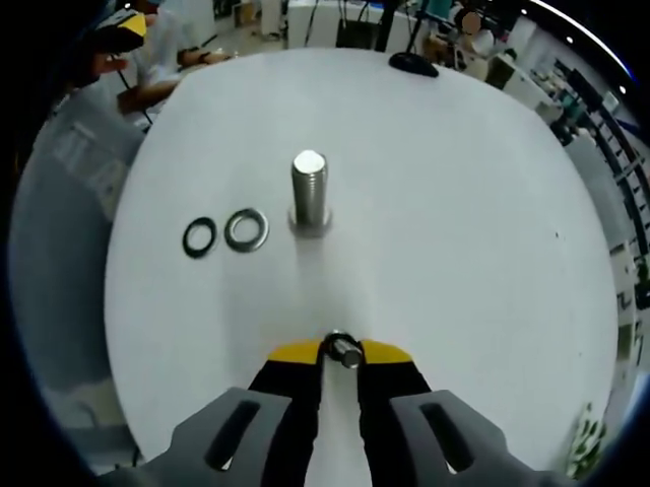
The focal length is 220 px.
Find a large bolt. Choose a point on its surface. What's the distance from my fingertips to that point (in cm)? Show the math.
Where the fingertips would meet: pixel (339, 347), depth ≈ 12.5 cm
Large bolt: pixel (309, 191), depth ≈ 11.2 cm
Ahead = object depth - fingertip depth = 11.2 - 12.5 = -1.3 cm
Right of the fingertips ≈ -1.7 cm
Down from the fingertips ≈ -9.2 cm
Total distance = √(ahead² + right² + down²) = √((-1.3)² + (-1.7)² + (-9.2)²) = 9.4 cm
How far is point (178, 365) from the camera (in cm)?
11.3
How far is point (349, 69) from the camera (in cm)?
26.4
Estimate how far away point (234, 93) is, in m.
0.22
